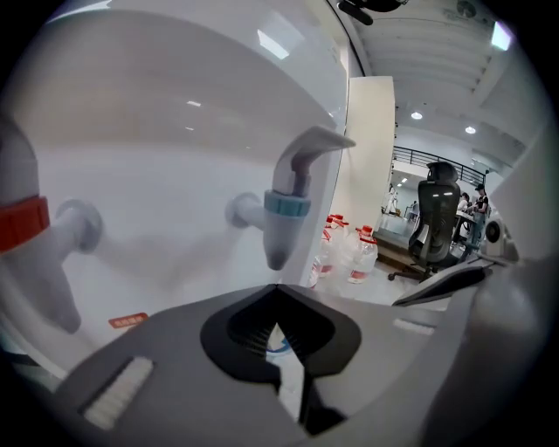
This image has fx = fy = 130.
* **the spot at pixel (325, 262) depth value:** 76.8 cm.
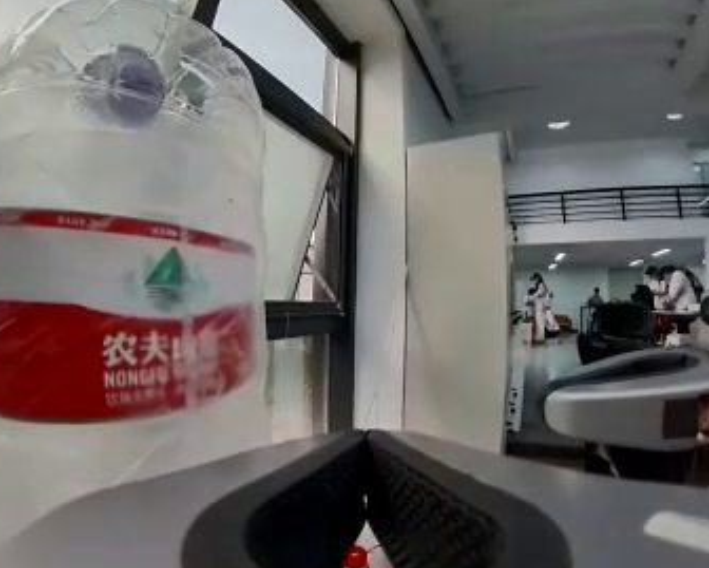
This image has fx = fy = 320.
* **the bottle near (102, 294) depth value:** 12.4 cm.
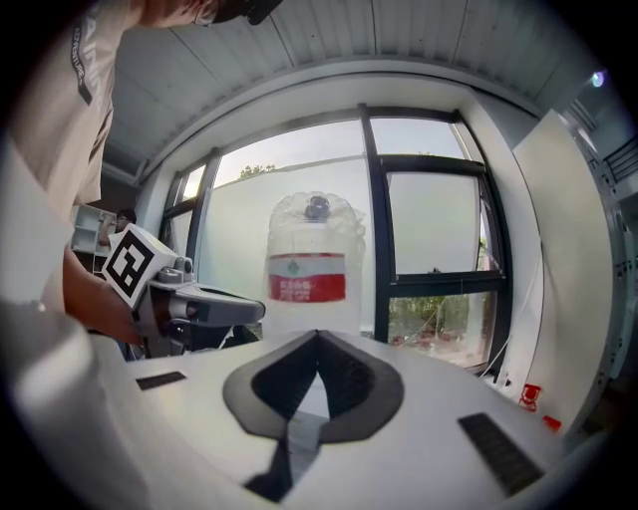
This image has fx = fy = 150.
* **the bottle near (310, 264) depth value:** 29.2 cm.
